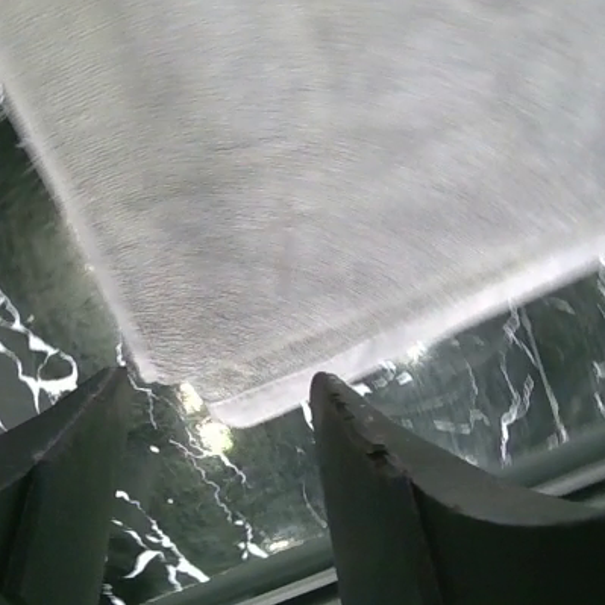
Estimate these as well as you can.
Relative to my fingertips, how far to the side is the grey cloth at (317, 155)? Answer in millimeters.
=> right by 35
Forward gap along the gripper's pointing direction between gripper tips and the grey cloth at (317, 155)? Answer in millimeters. Leave out the unit.
=> 106
